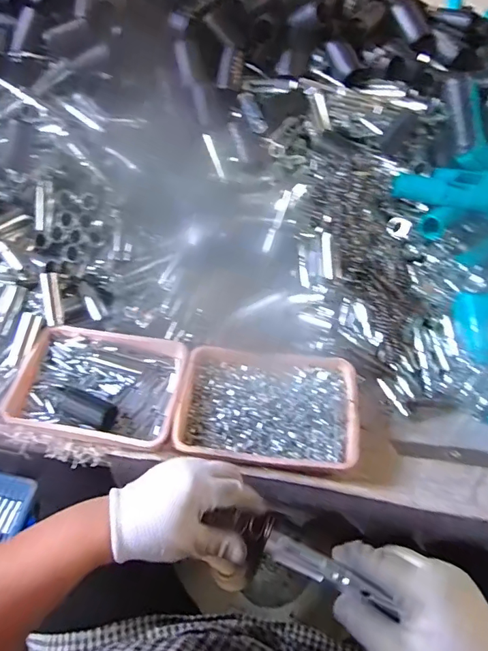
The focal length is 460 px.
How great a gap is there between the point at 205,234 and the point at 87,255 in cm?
17.0

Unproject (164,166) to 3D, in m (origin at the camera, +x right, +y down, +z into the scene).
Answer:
(-0.113, -0.224, 0.640)

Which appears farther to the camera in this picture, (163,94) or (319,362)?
(163,94)

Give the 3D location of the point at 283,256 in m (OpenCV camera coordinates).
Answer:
(0.052, -0.094, 0.625)

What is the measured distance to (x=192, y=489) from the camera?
36.9cm

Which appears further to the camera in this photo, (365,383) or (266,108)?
(266,108)

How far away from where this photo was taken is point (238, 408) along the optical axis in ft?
1.800

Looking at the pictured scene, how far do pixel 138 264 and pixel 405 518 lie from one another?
1.503 feet

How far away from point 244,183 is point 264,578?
0.798 m

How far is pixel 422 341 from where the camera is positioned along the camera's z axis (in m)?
0.586

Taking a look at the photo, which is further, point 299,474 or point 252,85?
point 252,85

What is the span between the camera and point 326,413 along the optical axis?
53.9 cm

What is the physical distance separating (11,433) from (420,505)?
0.476m

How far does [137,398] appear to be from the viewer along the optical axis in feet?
1.856

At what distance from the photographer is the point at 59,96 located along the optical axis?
66.8cm

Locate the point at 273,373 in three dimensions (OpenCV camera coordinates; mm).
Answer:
(36, 59, 573)

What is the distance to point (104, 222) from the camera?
0.629 meters

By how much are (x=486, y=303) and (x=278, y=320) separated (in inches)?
9.63

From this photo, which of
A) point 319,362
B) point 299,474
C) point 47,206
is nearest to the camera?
point 299,474

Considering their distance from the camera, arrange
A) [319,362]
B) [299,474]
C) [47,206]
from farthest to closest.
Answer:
[47,206] → [319,362] → [299,474]

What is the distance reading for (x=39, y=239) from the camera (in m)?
0.622

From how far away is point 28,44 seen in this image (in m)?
0.613

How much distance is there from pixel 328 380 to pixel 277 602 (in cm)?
62.9
